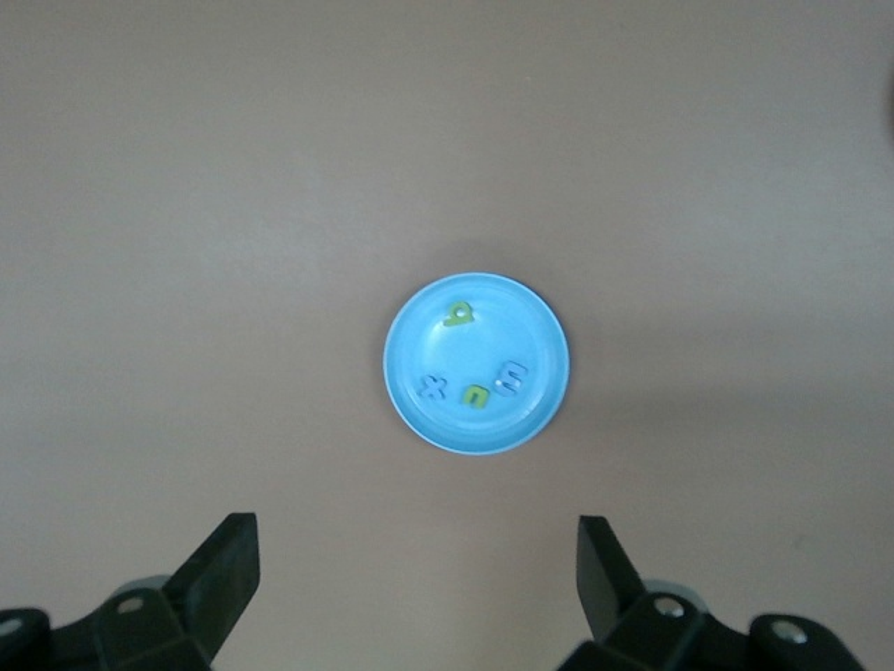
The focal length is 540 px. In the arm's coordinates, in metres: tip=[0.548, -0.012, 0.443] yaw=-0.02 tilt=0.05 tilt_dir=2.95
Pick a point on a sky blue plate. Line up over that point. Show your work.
Sky blue plate: at (477, 345)
Where the gripper would land: (463, 365)
Error right in the image ≈ 0.016 m
Error up in the image ≈ 0.021 m
Image right, in the arm's axes = (cos(yaw), sin(yaw)) = (cos(-0.02), sin(-0.02)) = (1.000, -0.020)
Image up, in the arm's axes = (-sin(yaw), cos(yaw)) = (0.020, 1.000)
Move = error right × image right + error up × image up = 0.016 × (1.000, -0.020) + 0.021 × (0.020, 1.000) = (0.016, 0.021) m
Goal = tip + move = (0.548, -0.012) + (0.016, 0.021) = (0.564, 0.009) m
Length of the move = √(0.016² + 0.021²) = 0.026 m
Lined up already (within 0.02 m)? 0.026 ≥ 0.02, so no
